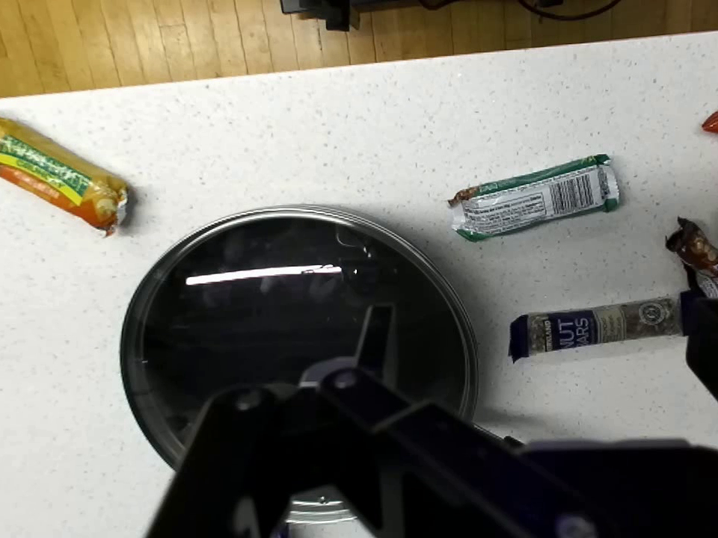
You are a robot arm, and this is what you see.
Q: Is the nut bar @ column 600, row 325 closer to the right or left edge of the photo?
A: right
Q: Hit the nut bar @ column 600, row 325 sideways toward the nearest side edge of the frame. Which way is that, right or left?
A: right
